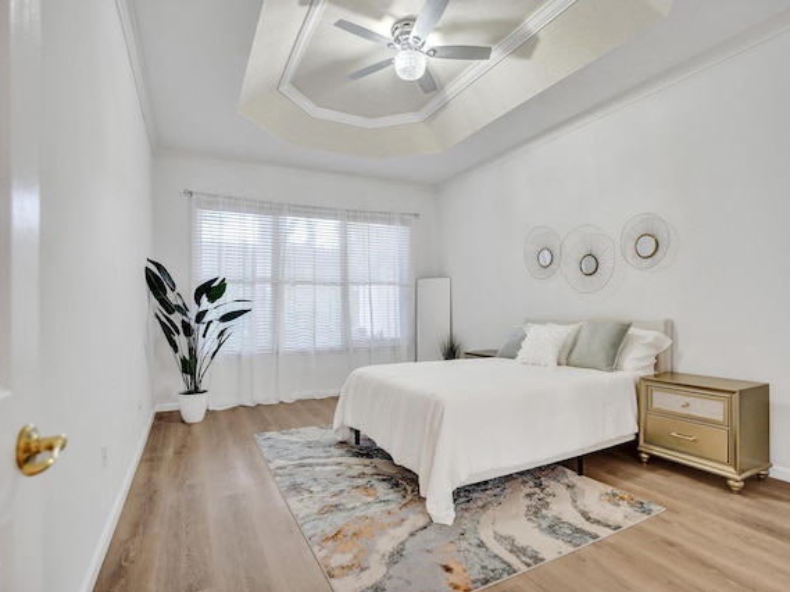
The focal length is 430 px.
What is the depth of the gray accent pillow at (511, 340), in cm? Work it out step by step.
Opposite edges: (525, 325), (501, 358)
Physical size ≈ 38.9 cm
Apparent size = √((525 - 501)² + (358 - 325)²) = 41 px
Distance from the camera = focal length × physical size / apparent size = 430 × 38.9 / 41 = 408.0 cm
